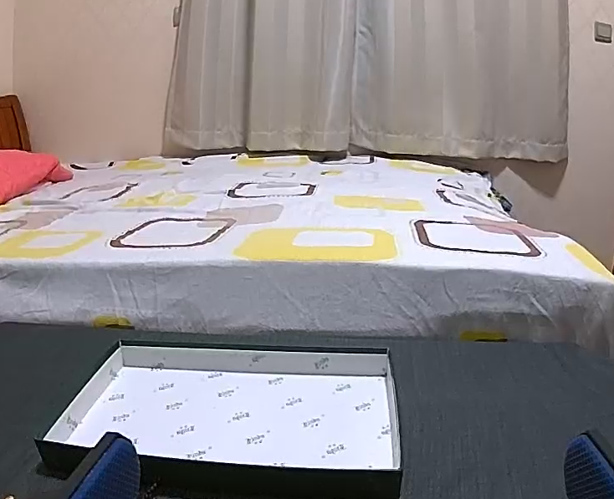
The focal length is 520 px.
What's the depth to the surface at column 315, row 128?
Approximately 205.7 centimetres.
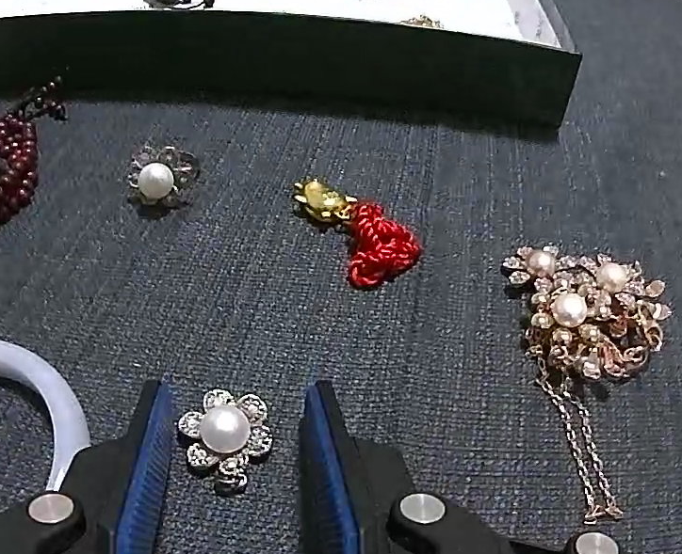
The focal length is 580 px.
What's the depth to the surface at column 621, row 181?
Approximately 20.4 centimetres.
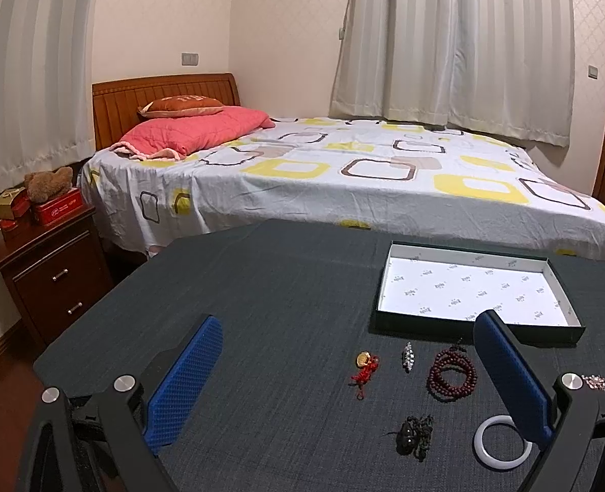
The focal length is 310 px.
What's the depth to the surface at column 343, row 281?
Approximately 53.9 centimetres.
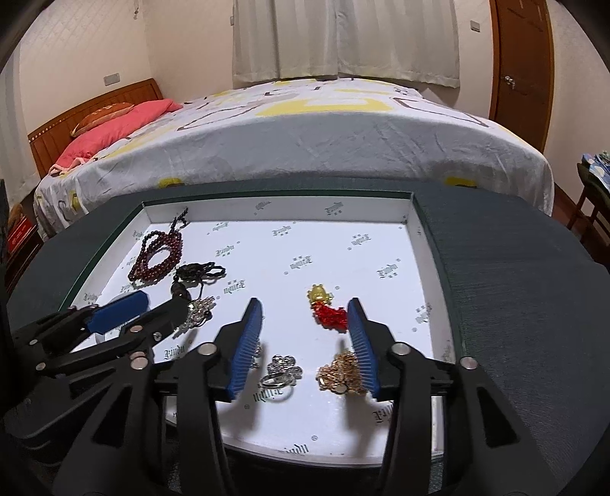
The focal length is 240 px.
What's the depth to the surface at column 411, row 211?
Approximately 20.6 centimetres.
